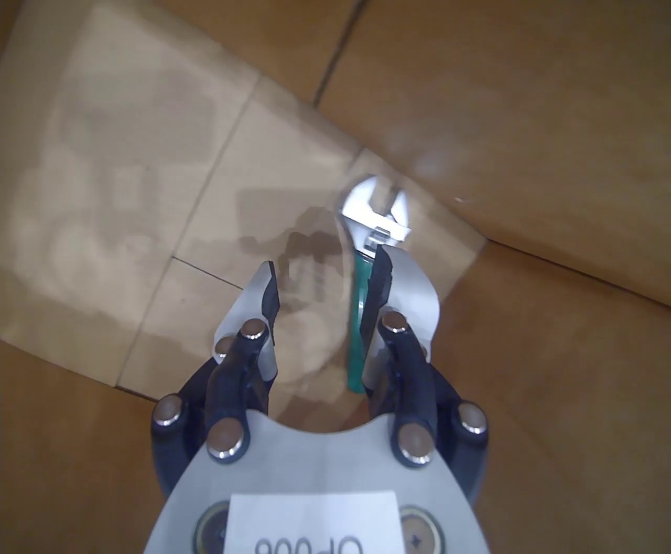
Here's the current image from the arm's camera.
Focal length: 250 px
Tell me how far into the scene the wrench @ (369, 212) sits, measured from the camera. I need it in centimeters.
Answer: about 14.1 centimeters
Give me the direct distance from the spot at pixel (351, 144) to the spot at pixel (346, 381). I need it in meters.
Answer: about 0.167 meters
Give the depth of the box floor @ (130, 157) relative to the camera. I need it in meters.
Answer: about 0.126 meters
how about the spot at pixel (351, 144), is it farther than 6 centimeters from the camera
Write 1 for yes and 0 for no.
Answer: 1
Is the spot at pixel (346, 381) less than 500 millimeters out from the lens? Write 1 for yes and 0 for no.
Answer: 1
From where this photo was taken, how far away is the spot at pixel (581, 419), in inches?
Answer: about 3.1 inches
